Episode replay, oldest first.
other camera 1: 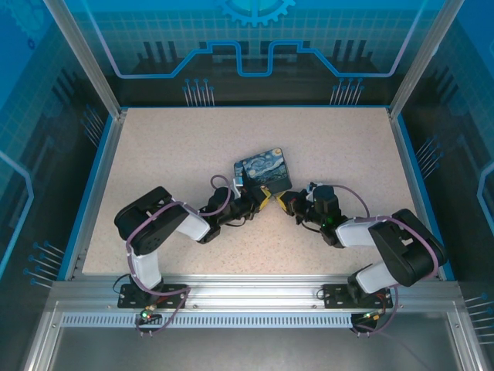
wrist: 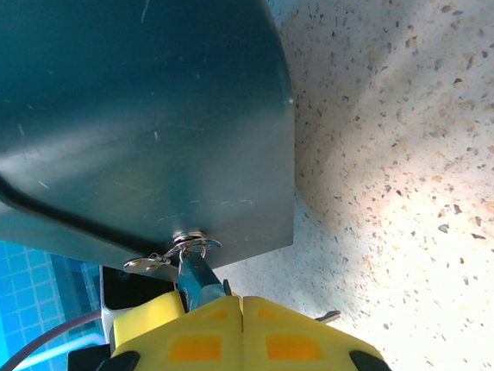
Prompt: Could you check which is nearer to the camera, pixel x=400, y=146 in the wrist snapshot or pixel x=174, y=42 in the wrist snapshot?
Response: Pixel x=174, y=42 in the wrist snapshot

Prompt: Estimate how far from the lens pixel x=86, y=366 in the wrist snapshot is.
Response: About 16.0 centimeters

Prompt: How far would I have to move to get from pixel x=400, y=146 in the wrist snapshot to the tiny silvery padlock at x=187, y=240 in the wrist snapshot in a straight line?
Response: About 9.0 centimeters

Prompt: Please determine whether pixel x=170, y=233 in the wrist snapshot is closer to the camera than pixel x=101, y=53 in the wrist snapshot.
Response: No

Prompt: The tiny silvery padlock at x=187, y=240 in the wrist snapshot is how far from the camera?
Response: About 13.6 centimeters

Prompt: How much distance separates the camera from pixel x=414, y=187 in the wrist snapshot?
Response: About 12.5 centimeters

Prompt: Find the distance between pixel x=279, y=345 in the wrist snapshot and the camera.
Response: About 7.1 centimeters

